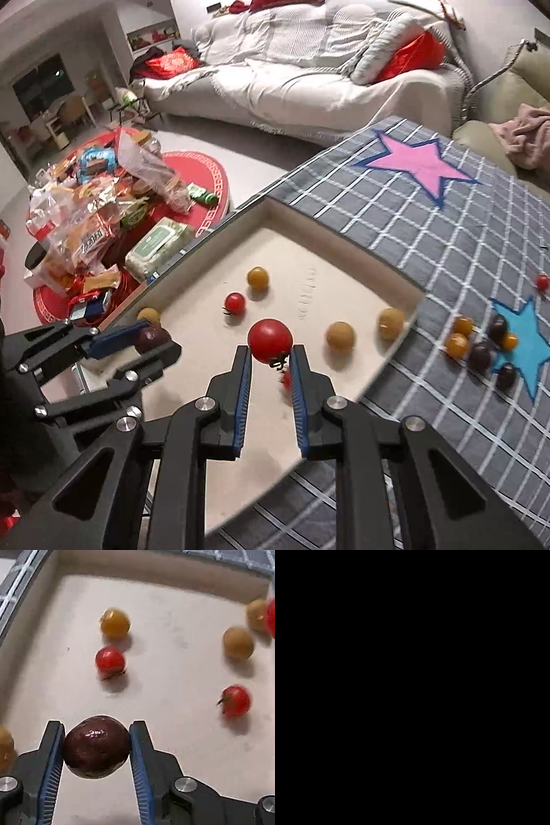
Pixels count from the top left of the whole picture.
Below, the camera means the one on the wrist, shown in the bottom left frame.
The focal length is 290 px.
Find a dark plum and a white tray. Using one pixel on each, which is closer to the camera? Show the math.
Dark plum: at (97, 746), depth ~ 10.3 cm
White tray: at (169, 616), depth ~ 23.3 cm
Depths: 10.3 < 23.3
Closer to the camera: dark plum
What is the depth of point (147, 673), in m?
0.202
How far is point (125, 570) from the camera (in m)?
0.257
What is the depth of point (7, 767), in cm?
15.6
